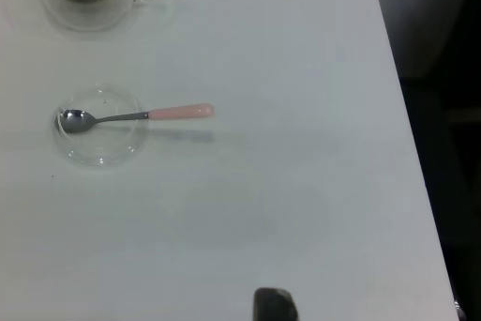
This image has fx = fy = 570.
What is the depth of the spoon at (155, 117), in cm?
52.3
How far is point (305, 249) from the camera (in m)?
0.483
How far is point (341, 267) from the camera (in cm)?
47.7
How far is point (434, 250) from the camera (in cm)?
48.9
